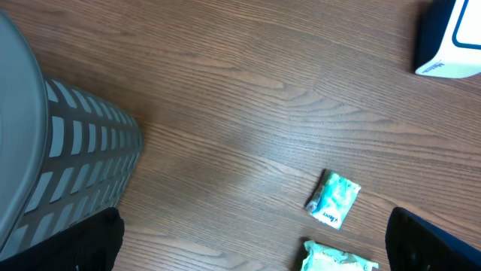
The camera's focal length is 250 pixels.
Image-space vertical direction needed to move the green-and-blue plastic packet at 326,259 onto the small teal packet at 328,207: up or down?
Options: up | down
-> up
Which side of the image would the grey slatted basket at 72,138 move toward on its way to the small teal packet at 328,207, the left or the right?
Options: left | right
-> right
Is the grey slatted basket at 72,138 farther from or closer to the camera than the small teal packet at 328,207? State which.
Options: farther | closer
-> closer
